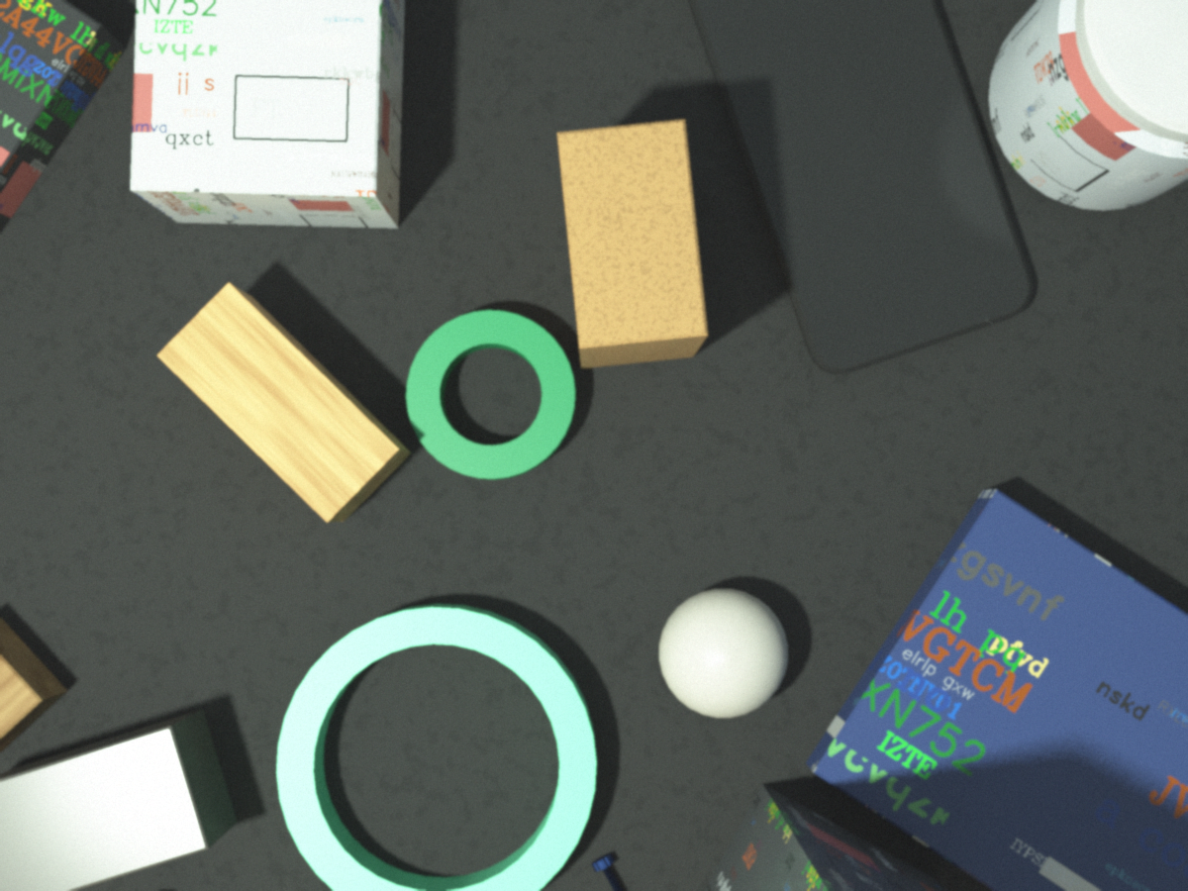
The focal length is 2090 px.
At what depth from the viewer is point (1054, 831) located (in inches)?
25.32

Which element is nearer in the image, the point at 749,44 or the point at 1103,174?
the point at 1103,174

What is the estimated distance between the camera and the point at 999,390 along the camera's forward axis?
67.1 cm

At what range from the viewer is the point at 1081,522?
0.670 m

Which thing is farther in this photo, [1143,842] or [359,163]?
[1143,842]

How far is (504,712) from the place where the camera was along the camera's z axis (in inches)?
26.30

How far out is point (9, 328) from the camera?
0.671 m

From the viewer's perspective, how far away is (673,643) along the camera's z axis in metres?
0.637

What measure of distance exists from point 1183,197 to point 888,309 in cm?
10.3

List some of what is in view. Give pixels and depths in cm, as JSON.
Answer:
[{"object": "block", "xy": [284, 404], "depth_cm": 62.8}, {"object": "box", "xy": [633, 243], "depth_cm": 58.5}]

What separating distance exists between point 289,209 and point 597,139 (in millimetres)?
106

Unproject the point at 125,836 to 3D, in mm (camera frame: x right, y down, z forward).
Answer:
(-138, 115, 615)

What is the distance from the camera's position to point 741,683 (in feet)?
2.069

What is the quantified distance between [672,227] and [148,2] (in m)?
0.166

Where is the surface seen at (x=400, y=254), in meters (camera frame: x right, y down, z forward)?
(-0.062, -0.061, 0.672)

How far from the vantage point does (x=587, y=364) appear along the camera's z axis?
0.655 metres

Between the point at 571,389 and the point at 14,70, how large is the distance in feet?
0.643
